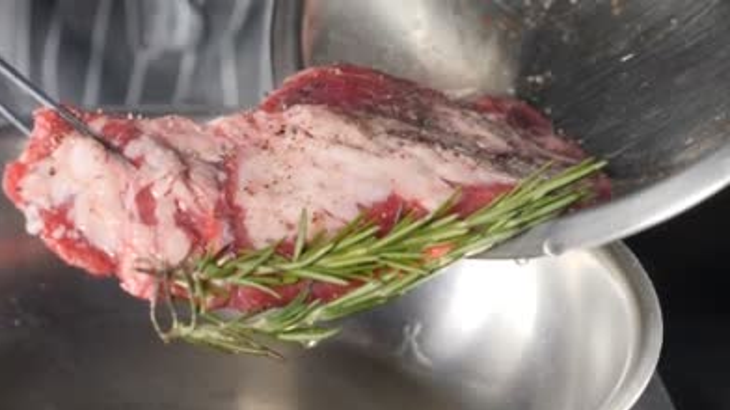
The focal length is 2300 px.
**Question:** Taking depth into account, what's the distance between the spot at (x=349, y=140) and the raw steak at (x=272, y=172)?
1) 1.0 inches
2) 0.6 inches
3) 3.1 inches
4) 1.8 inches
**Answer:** 1) 1.0 inches

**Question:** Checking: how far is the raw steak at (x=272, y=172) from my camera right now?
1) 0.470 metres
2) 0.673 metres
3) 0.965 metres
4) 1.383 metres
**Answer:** 2) 0.673 metres

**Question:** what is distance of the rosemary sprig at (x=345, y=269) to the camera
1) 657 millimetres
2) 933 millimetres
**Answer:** 1) 657 millimetres

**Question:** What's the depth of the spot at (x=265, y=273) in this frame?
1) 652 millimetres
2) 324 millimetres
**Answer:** 1) 652 millimetres

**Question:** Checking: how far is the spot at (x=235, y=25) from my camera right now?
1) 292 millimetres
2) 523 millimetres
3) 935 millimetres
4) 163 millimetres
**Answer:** 3) 935 millimetres

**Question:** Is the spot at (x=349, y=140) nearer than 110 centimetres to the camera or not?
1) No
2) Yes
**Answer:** 2) Yes

